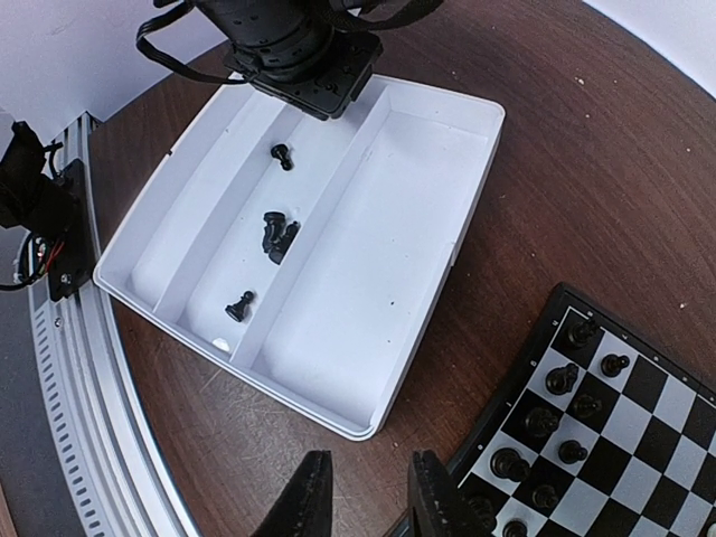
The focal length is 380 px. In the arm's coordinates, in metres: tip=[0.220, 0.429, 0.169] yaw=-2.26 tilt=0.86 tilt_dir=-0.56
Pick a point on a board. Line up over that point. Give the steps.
Board: at (672, 425)
Going straight down, the gripper lands at: (404, 446)
Gap right in the picture ≈ 0.193 m
Gap up in the picture ≈ -0.014 m, after correcting for the viewing angle (in raw pixels, the point is above the landing spot)
Picture right, in the arm's axes = (cos(yaw), sin(yaw)) = (cos(-2.26), sin(-2.26)) = (-0.636, -0.772)
Picture up, in the arm's axes = (-sin(yaw), cos(yaw)) = (0.772, -0.636)
Move = gap right * picture right + gap up * picture up = 0.193 * (-0.636, -0.772) + (-0.014) * (0.772, -0.636) = (-0.134, -0.140) m
New position = tip + move = (0.220, 0.429) + (-0.134, -0.140) = (0.086, 0.289) m
Distance to move = sqrt((-0.134)^2 + (-0.140)^2) = 0.194 m
Lined up already (within 0.02 m)? 0.194 >= 0.02, so no
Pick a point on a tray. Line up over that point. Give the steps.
Tray: at (380, 225)
Going straight down, the gripper lands at: (404, 446)
Gap right in the picture ≈ -0.010 m
Gap up in the picture ≈ 0.162 m
Picture right, in the arm's axes = (cos(yaw), sin(yaw)) = (cos(-2.26), sin(-2.26)) = (-0.636, -0.772)
Picture up, in the arm's axes = (-sin(yaw), cos(yaw)) = (0.772, -0.636)
Move = gap right * picture right + gap up * picture up = -0.010 * (-0.636, -0.772) + 0.162 * (0.772, -0.636) = (0.131, -0.095) m
New position = tip + move = (0.220, 0.429) + (0.131, -0.095) = (0.351, 0.334) m
Distance to move = sqrt(0.131^2 + (-0.095)^2) = 0.162 m
Lined up already (within 0.02 m)? 0.162 >= 0.02, so no
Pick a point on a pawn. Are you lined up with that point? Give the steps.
Pawn: at (238, 303)
Going straight down, the gripper lands at: (404, 446)
Gap right in the picture ≈ -0.121 m
Gap up in the picture ≈ 0.104 m
Picture right, in the arm's axes = (cos(yaw), sin(yaw)) = (cos(-2.26), sin(-2.26)) = (-0.636, -0.772)
Picture up, in the arm's axes = (-sin(yaw), cos(yaw)) = (0.772, -0.636)
Move = gap right * picture right + gap up * picture up = -0.121 * (-0.636, -0.772) + 0.104 * (0.772, -0.636) = (0.157, 0.027) m
New position = tip + move = (0.220, 0.429) + (0.157, 0.027) = (0.377, 0.456) m
Distance to move = sqrt(0.157^2 + 0.027^2) = 0.159 m
Lined up (within 0.02 m)? 0.159 >= 0.02, so no
